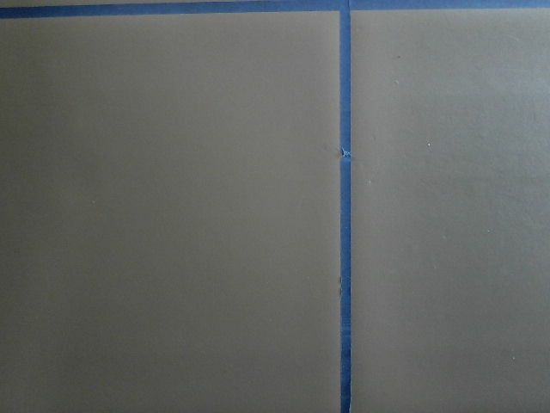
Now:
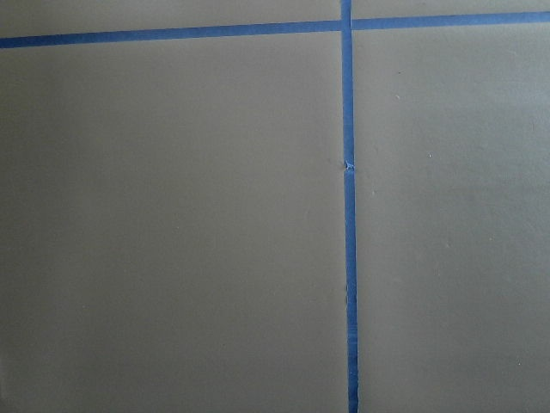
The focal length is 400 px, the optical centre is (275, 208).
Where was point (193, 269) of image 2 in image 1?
[181, 260]
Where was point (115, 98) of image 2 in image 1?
[98, 77]
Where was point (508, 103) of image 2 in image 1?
[509, 91]
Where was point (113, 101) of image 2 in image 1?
[96, 80]
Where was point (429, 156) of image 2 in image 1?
[427, 144]
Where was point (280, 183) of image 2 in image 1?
[273, 170]
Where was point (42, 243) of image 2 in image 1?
[19, 231]
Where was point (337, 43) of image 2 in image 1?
[335, 24]
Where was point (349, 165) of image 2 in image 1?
[345, 152]
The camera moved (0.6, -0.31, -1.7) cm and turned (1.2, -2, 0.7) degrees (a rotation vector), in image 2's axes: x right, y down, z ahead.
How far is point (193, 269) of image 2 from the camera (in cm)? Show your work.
Match in image 1: (181, 260)
Lens distortion: small
Without the rotation = (181, 260) rotated by (-1.2, 2, -0.7) degrees = (196, 269)
Disparity in x = 196 - 193 = 3 px, too small to triangulate
Depth ≈ 40.0 cm
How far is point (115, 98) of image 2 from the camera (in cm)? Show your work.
Match in image 1: (98, 77)
Lens distortion: small
Without the rotation = (98, 77) rotated by (-1.2, 2, -0.7) degrees = (114, 90)
Disparity in y = 90 - 98 = -8 px, too small to triangulate
Depth ≈ 39.3 cm
